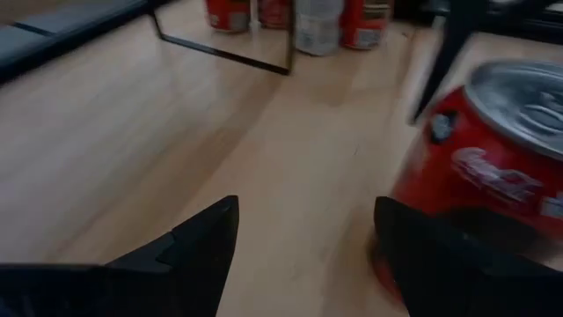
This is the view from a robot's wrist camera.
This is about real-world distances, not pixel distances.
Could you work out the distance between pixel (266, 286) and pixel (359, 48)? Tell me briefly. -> Around 0.311 metres, point to point.
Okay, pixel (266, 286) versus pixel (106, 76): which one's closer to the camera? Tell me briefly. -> The nearer one is pixel (266, 286).
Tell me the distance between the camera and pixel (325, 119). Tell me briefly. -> 0.273 metres.
